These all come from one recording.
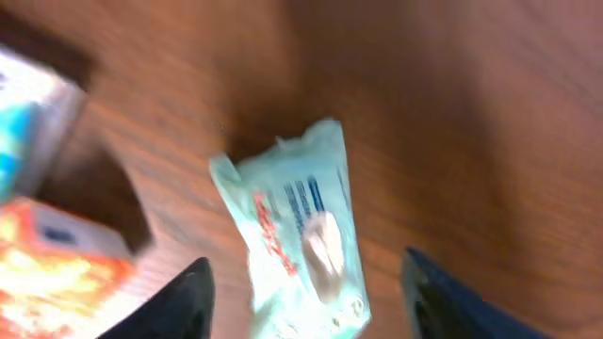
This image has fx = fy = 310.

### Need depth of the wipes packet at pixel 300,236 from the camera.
That's 15.2 centimetres.

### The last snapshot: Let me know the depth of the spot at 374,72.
Somewhere near 19.0 centimetres.

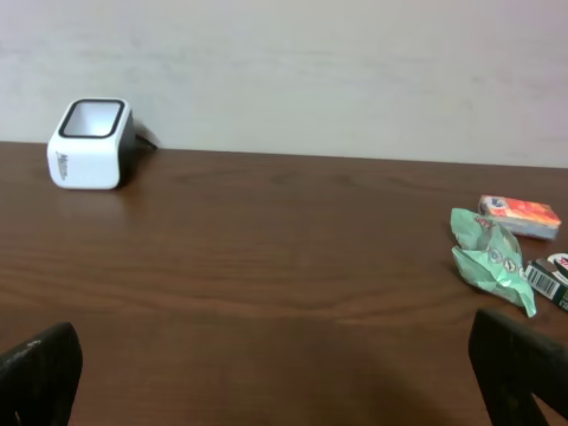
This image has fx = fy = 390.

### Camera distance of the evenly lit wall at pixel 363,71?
It's 56.4 centimetres away.

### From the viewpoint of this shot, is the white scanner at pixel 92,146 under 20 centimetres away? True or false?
False

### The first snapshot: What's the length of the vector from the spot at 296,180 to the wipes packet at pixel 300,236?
I'd say 2.8 centimetres.

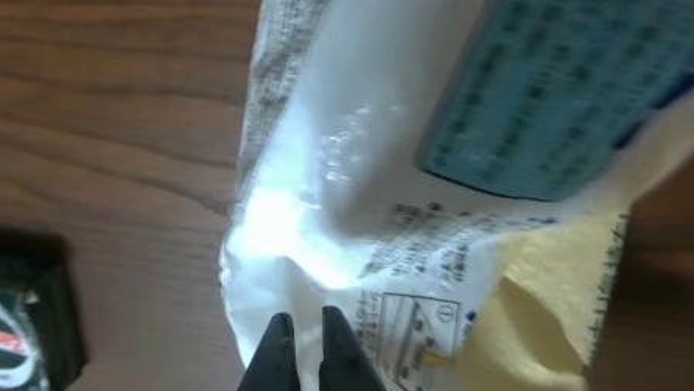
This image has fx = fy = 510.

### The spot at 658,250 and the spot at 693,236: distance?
It's about 1.0 centimetres.

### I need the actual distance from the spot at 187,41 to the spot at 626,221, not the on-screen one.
Straight line: 15.2 centimetres.

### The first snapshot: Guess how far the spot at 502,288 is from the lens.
About 23.4 centimetres from the camera.

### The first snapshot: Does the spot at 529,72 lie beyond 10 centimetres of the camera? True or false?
True

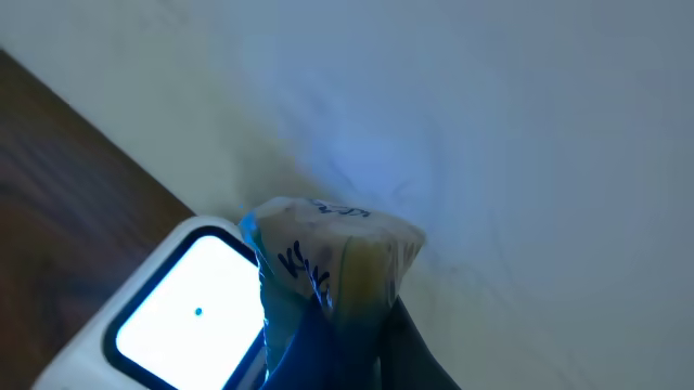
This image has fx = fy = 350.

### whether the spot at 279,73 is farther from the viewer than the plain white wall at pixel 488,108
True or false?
True

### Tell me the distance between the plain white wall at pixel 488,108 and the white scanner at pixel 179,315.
It's about 18.8 centimetres.

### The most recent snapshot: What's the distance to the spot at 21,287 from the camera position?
About 21.0 centimetres.

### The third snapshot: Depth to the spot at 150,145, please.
Estimated at 18.6 centimetres.

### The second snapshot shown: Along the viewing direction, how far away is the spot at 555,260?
The depth is 38.9 centimetres.

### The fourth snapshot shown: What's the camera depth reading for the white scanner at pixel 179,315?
That's 18.5 centimetres.

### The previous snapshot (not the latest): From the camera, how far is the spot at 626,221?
Approximately 16.4 centimetres.

